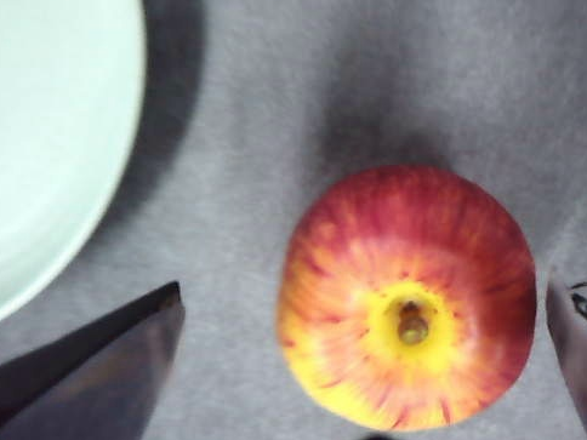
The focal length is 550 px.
how far left-right is the apple at (410,297) relative to the hand
Give it in cm. It comes to 1.0 cm to the right.
If I want the jaws centered on the apple at (410,297) vertically in the wrist view, how far up or down do I go, in cm? You need 0.3 cm up.
